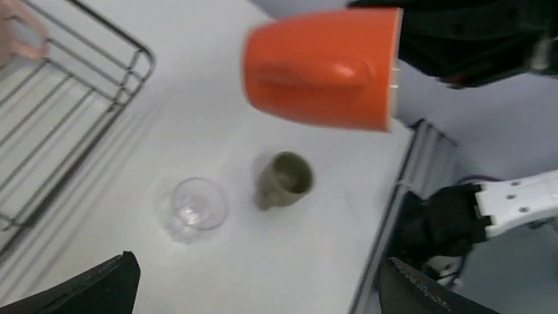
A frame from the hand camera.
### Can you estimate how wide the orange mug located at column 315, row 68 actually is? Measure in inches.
2.9 inches

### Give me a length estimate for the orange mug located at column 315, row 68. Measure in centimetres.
10.3 centimetres

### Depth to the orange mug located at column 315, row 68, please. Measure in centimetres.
27.3 centimetres

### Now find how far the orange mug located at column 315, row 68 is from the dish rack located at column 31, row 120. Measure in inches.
14.9 inches

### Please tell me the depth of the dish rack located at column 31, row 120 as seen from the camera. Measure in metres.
0.497 metres

